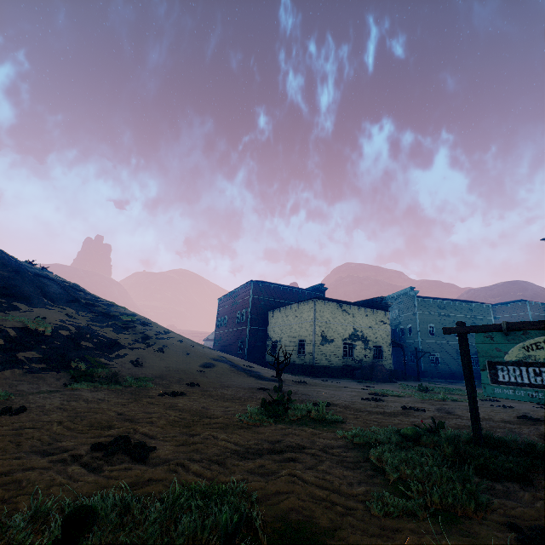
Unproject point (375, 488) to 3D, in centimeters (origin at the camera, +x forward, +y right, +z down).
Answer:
(310, 118, 246)

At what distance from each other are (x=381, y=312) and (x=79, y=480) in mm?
30577

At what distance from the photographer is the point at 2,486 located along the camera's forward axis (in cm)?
267

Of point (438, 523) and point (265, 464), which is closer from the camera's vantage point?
point (438, 523)

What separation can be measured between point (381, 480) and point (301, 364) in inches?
934

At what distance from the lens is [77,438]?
13.7ft

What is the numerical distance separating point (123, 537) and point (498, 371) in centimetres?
590

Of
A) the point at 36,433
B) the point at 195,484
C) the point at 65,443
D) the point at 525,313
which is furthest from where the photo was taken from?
the point at 525,313

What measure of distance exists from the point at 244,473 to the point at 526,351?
16.1 feet

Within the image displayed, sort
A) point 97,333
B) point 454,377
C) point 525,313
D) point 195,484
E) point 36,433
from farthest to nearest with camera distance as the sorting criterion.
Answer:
point 525,313
point 454,377
point 97,333
point 36,433
point 195,484

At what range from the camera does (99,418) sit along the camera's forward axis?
17.6 ft

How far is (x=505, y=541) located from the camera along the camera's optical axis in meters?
2.28

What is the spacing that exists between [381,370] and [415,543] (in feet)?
78.5

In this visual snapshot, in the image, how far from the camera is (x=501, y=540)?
7.52 feet

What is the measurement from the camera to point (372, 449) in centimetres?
425

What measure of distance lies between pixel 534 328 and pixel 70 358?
48.6 ft

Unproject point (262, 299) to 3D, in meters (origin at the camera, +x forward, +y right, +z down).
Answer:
(36.59, -1.32, 3.60)

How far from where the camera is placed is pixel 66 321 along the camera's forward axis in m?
14.2

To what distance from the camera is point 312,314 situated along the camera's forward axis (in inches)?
1027

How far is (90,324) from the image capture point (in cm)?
1641

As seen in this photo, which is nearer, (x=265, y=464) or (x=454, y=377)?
(x=265, y=464)

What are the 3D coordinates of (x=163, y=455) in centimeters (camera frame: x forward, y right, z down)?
(368, -148, 247)

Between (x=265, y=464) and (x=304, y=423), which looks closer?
(x=265, y=464)
